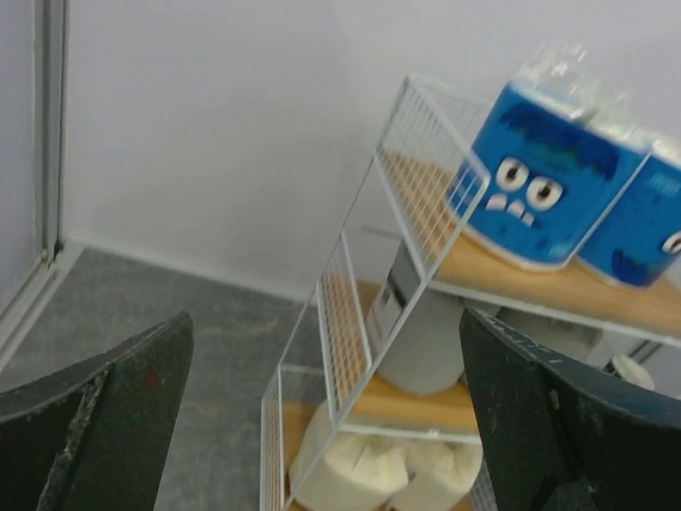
Relative to the camera, the spot at pixel [60, 50] sits at a depth of 23.8 in.
Of the spot at pixel [496, 309] and the spot at pixel [121, 324], the one farther from the camera is the spot at pixel [121, 324].
The spot at pixel [516, 303] has a depth from the camera of 12.7 in.
